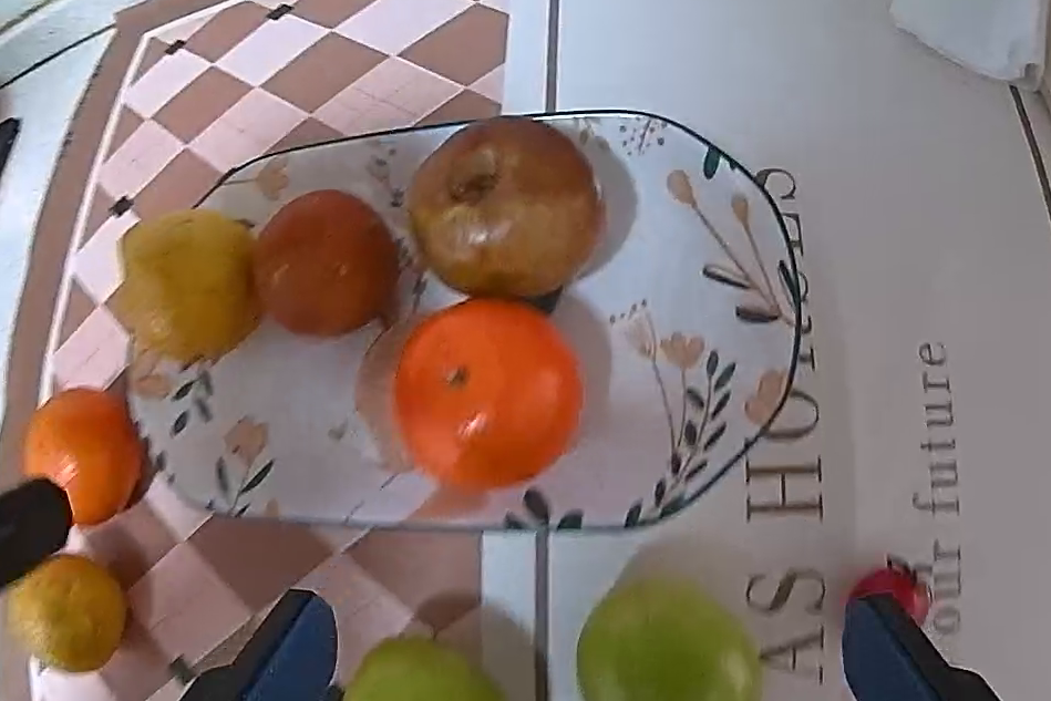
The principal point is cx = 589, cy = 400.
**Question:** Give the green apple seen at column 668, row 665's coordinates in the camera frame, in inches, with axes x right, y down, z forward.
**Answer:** [0.9, 2.9, 7.4]

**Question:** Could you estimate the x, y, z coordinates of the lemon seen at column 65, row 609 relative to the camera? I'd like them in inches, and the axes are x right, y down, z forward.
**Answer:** [-8.8, 3.4, 8.6]

